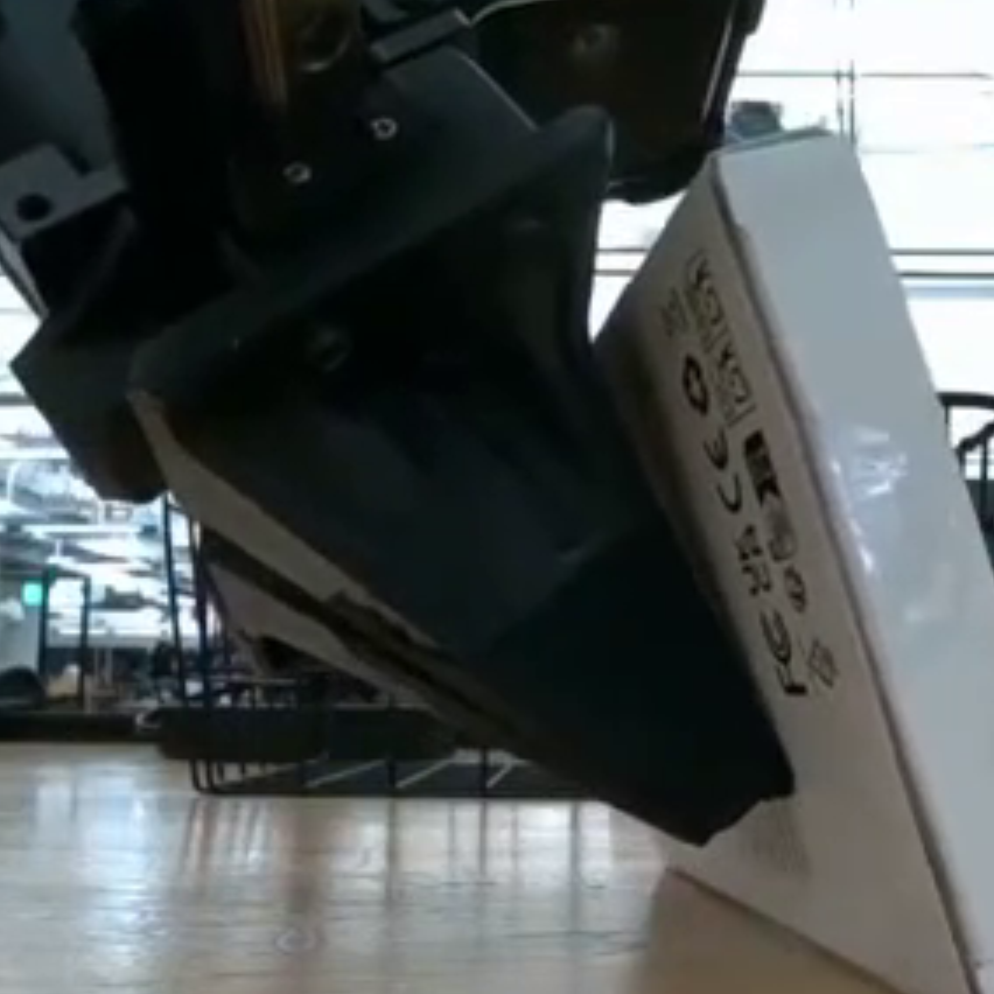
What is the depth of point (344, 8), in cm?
13.6
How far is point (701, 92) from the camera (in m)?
0.178
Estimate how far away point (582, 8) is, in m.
0.155
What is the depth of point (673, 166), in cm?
19.3
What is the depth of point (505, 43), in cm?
15.5
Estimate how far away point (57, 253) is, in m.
0.126
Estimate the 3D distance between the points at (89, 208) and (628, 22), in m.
0.078
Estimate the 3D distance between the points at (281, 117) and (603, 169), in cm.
8.4
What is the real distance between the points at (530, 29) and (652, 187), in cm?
4.1
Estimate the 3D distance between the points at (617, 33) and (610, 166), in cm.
2.7
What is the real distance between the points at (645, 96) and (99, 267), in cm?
8.5
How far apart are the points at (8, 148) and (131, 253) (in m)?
0.018
